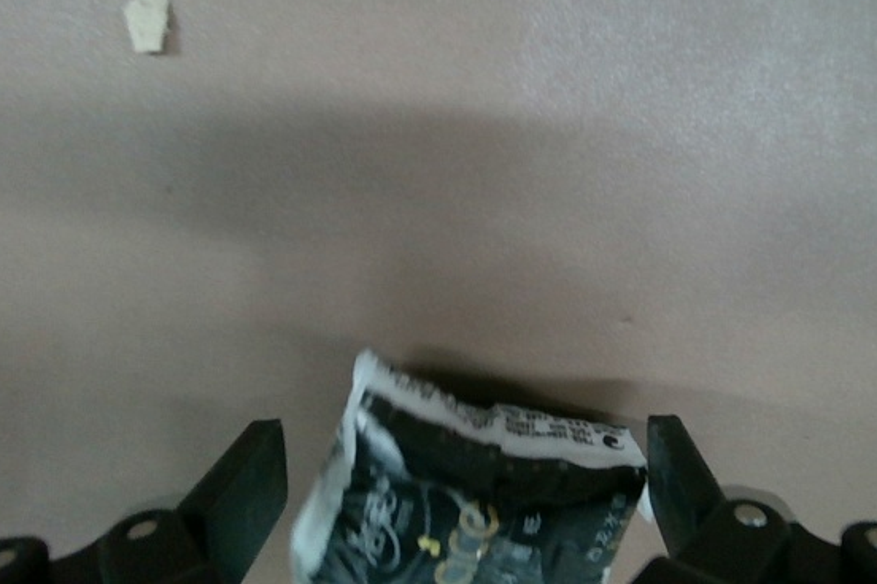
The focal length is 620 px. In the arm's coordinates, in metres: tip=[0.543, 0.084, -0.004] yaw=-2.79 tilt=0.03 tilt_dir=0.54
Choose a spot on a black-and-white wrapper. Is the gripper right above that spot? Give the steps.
Black-and-white wrapper: pixel (474, 491)
Where the gripper would land: (467, 429)
Offset right in the image ≈ 0.004 m
Offset up in the image ≈ 0.002 m
Image right, in the arm's axes = (cos(yaw), sin(yaw)) = (cos(-2.79), sin(-2.79)) = (-0.939, -0.344)
Image up, in the arm's axes = (-sin(yaw), cos(yaw)) = (0.344, -0.939)
Move = offset right * image right + offset up * image up = 0.004 * (-0.939, -0.344) + 0.002 * (0.344, -0.939) = (-0.003, -0.003) m
Goal = tip + move = (0.543, 0.084) + (-0.003, -0.003) = (0.540, 0.081) m
Distance to move = sqrt((-0.003)^2 + (-0.003)^2) = 0.004 m
Lined up (within 0.02 m)? 0.004 < 0.02, so yes
